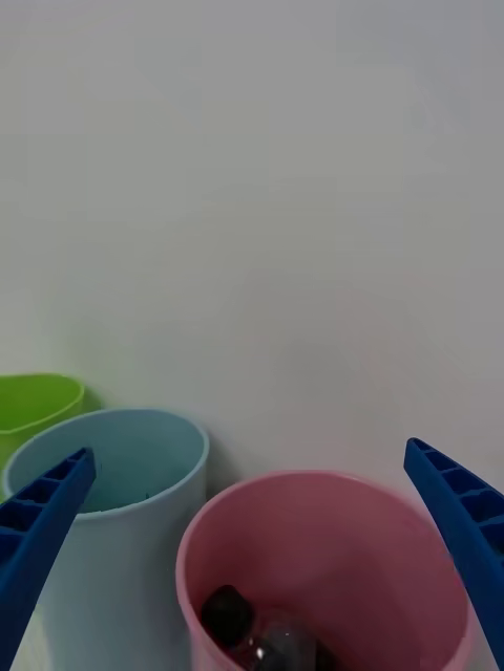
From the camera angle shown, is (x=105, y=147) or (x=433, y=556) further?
(x=105, y=147)

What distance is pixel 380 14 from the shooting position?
0.24 m

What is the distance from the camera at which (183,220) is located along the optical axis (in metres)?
0.36

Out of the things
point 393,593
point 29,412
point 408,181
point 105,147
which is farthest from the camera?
point 29,412

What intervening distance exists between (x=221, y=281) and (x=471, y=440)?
0.736ft

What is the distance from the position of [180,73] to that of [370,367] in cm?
27.6

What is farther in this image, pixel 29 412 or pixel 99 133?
pixel 29 412

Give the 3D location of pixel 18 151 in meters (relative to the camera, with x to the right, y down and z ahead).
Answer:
(-0.262, -0.215, 0.466)

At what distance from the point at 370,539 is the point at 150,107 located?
0.39 metres

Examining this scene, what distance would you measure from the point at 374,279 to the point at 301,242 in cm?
6.0

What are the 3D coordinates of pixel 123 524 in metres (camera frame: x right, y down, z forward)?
(-0.086, 0.129, 0.284)

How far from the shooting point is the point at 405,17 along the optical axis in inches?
9.38

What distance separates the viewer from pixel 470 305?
0.26 m

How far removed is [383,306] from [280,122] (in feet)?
0.49

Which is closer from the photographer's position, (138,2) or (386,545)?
(386,545)

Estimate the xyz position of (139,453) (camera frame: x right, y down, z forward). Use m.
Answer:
(-0.114, 0.120, 0.432)

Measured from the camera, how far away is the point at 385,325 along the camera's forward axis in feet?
0.94

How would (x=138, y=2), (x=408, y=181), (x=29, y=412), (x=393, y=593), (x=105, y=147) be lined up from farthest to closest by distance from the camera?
(x=29, y=412), (x=105, y=147), (x=138, y=2), (x=393, y=593), (x=408, y=181)

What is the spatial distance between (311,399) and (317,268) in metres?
0.10

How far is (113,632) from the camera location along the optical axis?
31.3cm

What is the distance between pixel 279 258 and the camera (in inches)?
12.56

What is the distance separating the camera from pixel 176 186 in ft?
1.17

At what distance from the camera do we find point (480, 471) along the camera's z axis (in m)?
0.28
